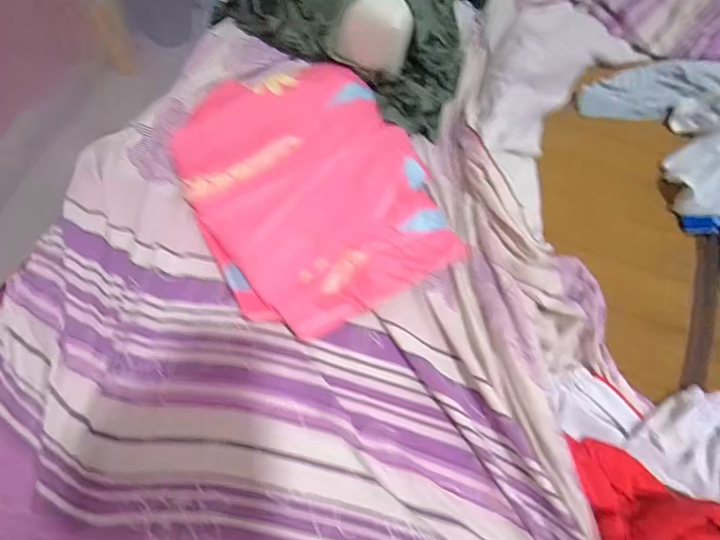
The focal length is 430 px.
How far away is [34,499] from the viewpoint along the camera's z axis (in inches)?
16.73

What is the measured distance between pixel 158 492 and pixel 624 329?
28.15 inches

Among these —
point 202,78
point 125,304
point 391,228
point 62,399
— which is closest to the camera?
point 62,399

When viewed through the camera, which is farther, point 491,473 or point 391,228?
point 391,228

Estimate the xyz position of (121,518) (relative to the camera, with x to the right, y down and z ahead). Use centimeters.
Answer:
(-27.0, 28.1, 45.2)

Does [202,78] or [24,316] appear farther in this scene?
[202,78]

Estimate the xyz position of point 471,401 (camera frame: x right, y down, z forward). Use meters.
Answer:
(0.146, 0.178, 0.599)

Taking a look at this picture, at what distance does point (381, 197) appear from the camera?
65.2cm

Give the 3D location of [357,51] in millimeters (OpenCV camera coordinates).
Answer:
(-9, -375, 737)

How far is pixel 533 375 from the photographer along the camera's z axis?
0.602m

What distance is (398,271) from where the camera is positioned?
0.638 metres

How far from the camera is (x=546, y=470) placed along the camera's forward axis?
53.2cm

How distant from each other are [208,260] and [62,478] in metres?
0.328

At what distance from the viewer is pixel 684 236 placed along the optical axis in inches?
29.22

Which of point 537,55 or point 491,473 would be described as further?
point 537,55

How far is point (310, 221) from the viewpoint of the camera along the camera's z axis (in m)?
0.617

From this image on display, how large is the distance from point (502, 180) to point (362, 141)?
222 millimetres

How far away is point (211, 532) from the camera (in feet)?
1.563

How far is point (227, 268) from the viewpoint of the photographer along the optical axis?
57.7 cm

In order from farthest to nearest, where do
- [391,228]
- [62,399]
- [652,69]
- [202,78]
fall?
[652,69] → [202,78] → [391,228] → [62,399]

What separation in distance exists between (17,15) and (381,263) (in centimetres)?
114.8

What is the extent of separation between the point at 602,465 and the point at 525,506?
13.7 cm

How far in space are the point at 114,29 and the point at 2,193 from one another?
0.598m
